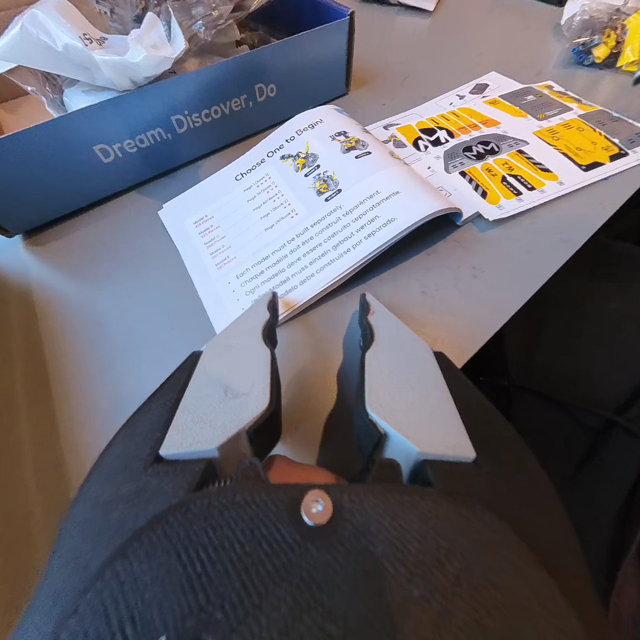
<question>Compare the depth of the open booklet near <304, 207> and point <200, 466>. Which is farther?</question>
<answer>open booklet near <304, 207></answer>
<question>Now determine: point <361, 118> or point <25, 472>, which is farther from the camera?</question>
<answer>point <361, 118></answer>
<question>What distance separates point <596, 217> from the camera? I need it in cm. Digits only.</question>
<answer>18.8</answer>
